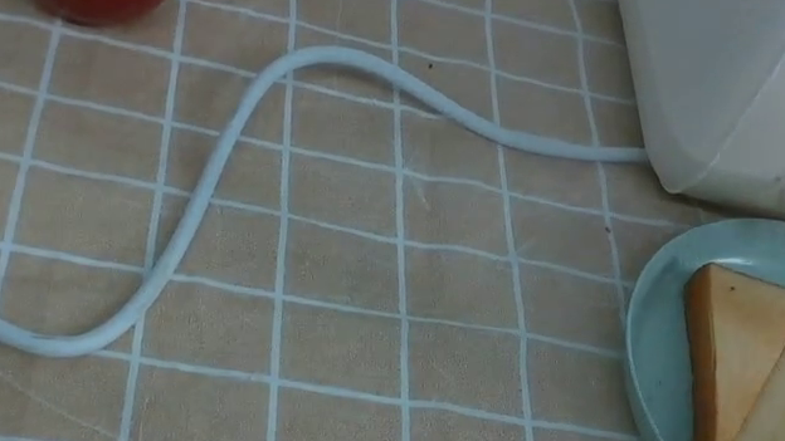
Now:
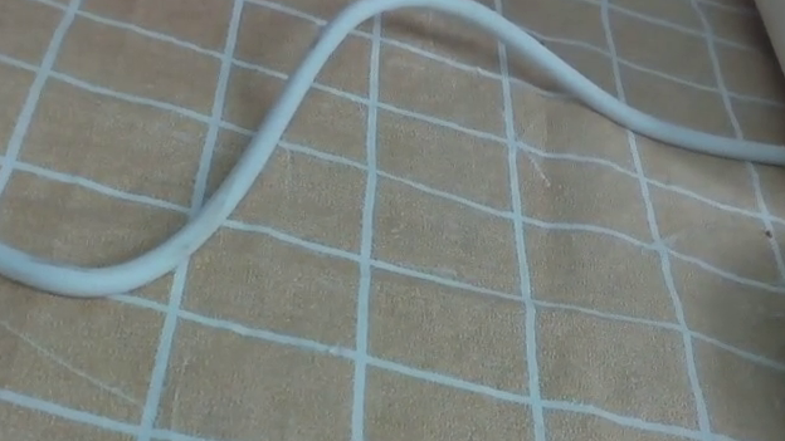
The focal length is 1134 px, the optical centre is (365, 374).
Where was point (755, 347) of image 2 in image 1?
[584, 337]
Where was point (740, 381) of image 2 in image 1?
[566, 367]
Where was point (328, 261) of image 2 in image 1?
[250, 301]
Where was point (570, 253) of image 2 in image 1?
[441, 268]
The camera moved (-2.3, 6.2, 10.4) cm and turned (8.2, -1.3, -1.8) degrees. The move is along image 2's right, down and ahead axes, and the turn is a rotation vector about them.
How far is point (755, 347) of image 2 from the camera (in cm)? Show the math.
In image 1: (584, 337)
Lens distortion: small
Corrected for the turn = (584, 337) rotated by (-8.2, 1.3, 1.8) degrees = (611, 507)
Disparity in y = 507 - 347 = 160 px
Pixels from centre = 507 - 374 = 133 px
Depth = (focal length * move down - pixels from centre * move ahead) / disparity = (1134 * 6.2 - 133 * 10.4) / 160 = (7030.8 - 1383.2) / 160 = 5647.6 / 160 = 35.3 cm
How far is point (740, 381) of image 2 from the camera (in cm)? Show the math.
In image 1: (566, 367)
Lens distortion: small
Corrected for the turn = (566, 367) rotated by (-8.2, 1.3, 1.8) degrees = (592, 537)
Disparity in y = 537 - 381 = 156 px
Pixels from centre = 537 - 374 = 163 px
Depth = (focal length * move down - pixels from centre * move ahead) / disparity = (1134 * 6.2 - 163 * 10.4) / 156 = (7030.8 - 1695.2) / 156 = 5335.6 / 156 = 34.2 cm
